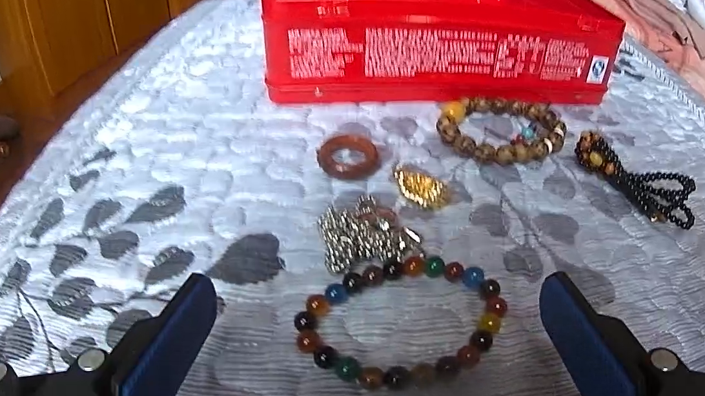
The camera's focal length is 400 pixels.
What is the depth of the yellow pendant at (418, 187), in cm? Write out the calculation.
Real size: about 2.8 cm
Edge pixels: (394, 176), (448, 201)
Size in the image = sqrt((448 - 394)^2 + (201 - 176)^2) = 60 px
Depth = focal length * real size / size in the image = 400 * 2.8 / 60 = 18.7 cm
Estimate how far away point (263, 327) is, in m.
0.124
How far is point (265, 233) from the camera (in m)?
0.158
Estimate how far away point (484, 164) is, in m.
0.200
